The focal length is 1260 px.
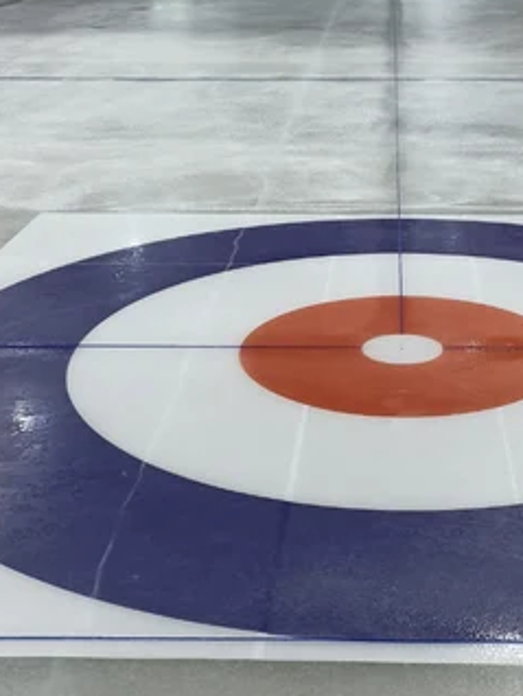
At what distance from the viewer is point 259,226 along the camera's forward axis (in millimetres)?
6406

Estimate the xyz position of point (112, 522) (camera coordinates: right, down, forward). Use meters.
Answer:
(-0.40, 0.47, 3.49)

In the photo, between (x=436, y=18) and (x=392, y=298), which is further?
(x=436, y=18)

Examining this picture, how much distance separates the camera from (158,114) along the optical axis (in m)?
9.73

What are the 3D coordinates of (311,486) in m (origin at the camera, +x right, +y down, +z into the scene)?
(0.15, 0.40, 3.64)

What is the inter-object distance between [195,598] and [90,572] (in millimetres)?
310

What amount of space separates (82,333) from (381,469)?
168 centimetres

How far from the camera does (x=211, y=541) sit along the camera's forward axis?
3350 millimetres

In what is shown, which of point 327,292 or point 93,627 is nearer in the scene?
point 93,627

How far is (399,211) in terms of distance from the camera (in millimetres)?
6684

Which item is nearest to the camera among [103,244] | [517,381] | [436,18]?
[517,381]

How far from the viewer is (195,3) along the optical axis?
61.8 ft

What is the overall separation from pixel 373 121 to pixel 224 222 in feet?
9.96

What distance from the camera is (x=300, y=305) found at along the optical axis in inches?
204

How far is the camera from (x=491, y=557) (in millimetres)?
3224

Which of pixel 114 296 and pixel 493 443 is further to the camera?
pixel 114 296

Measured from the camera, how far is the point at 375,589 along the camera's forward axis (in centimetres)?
310

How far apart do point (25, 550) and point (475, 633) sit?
121 centimetres

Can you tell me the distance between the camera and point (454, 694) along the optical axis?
2.66 meters

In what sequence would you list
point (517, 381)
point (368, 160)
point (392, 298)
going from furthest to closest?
point (368, 160)
point (392, 298)
point (517, 381)

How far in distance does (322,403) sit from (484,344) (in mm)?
826

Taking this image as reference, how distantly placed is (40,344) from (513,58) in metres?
8.73

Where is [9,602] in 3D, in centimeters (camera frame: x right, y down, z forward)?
(-60, 61, 312)
